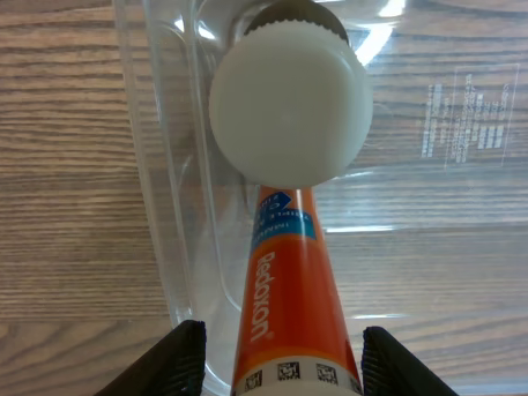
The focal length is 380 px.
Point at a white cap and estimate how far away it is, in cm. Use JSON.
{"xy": [292, 97], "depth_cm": 6.1}
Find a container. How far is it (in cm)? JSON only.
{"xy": [484, 209], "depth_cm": 19.8}
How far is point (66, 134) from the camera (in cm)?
18.0
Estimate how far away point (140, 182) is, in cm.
18.9
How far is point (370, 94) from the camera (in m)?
0.063
